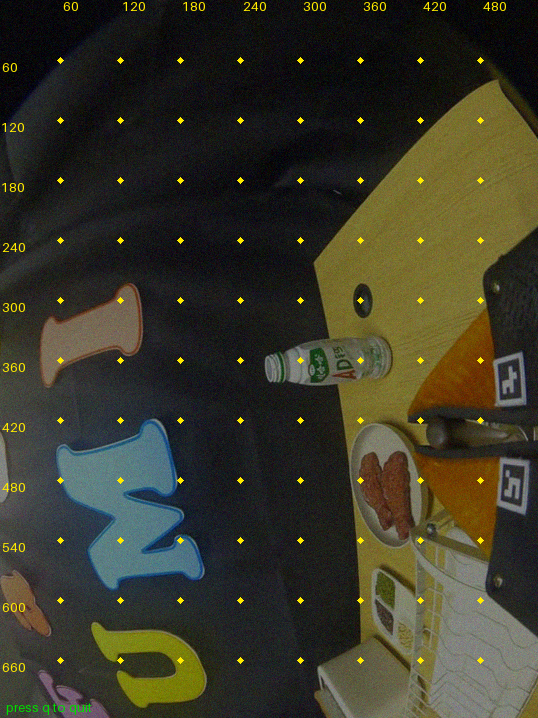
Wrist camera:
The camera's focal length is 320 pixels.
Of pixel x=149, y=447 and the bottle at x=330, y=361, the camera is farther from pixel x=149, y=447.
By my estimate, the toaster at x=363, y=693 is 28 cm from the camera.
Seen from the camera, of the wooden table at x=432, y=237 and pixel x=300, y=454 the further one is pixel x=300, y=454.
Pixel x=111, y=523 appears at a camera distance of 49 cm.
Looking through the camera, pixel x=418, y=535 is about 25 cm away.
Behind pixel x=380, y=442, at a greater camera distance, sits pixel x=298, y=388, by 16 cm.
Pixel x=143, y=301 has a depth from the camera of 59 cm.
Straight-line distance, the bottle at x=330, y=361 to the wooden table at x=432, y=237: 22 cm.
